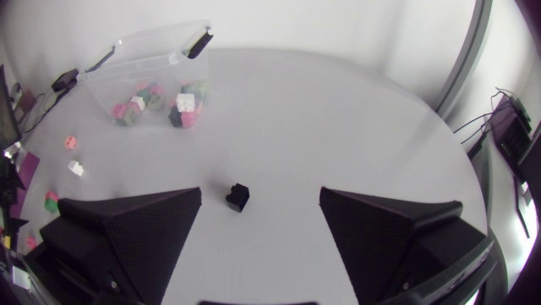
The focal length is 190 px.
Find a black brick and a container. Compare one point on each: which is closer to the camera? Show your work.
Black brick: pixel (238, 196), depth ≈ 26.4 cm
Container: pixel (127, 51), depth ≈ 36.9 cm
Comparison: 26.4 < 36.9
Closer: black brick
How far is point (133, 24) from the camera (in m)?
0.529
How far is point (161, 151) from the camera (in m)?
0.343
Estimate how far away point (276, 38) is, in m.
0.593
